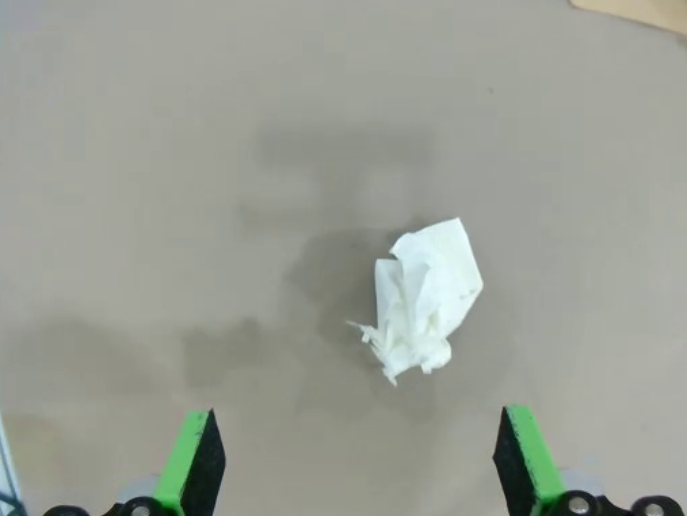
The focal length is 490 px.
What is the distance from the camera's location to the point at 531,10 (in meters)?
0.22

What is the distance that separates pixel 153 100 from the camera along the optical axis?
0.22 meters

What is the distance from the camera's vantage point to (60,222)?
218 millimetres

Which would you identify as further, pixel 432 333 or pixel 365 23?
pixel 365 23

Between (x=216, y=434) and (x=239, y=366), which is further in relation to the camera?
(x=239, y=366)

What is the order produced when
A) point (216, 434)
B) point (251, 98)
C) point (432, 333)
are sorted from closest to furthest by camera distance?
1. point (216, 434)
2. point (432, 333)
3. point (251, 98)

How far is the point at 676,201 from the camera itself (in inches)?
8.99

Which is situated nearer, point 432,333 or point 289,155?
point 432,333

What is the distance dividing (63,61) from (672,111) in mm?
331

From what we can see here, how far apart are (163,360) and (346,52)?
17.0 centimetres

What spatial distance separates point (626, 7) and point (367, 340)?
23.4cm

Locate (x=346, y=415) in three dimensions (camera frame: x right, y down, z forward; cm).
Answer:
(0.1, 7.5, 22.7)

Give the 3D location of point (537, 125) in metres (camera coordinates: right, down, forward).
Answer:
(0.095, -0.066, 0.224)

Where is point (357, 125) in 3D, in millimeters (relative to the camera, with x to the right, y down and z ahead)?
(6, -61, 221)

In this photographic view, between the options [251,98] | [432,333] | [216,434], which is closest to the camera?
[216,434]

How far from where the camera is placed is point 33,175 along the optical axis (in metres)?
0.22

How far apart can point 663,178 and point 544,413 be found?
5.69 inches

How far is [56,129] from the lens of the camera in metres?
0.21

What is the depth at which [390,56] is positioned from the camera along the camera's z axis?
8.66 inches

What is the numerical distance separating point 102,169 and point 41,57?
78 mm

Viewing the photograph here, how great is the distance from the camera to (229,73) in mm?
218

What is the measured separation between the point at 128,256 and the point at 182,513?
0.16 metres

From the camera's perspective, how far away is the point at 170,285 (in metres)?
0.22
